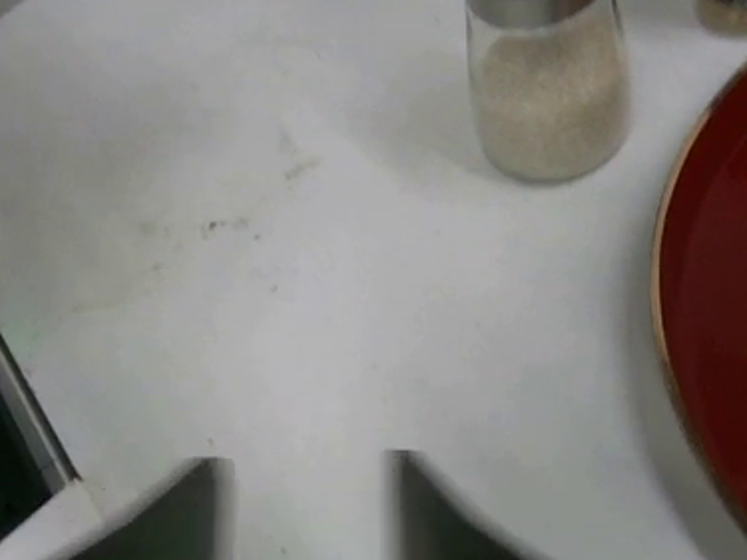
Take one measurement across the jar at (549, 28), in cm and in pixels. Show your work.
Real span ≈ 5.5 cm
Edge pixels: (469, 34), (620, 23)
Span in pixels = √((620 - 469)² + (34 - 23)²) = 151 px
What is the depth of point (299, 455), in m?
0.31
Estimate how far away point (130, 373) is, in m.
0.35
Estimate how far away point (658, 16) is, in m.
0.35
